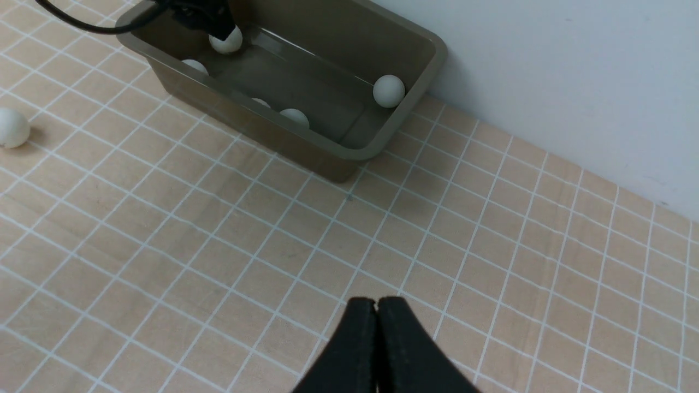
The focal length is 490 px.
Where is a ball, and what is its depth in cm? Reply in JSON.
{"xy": [389, 88], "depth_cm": 59.4}
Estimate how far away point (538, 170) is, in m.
0.61
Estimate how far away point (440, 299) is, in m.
0.49
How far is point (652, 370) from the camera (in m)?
0.49
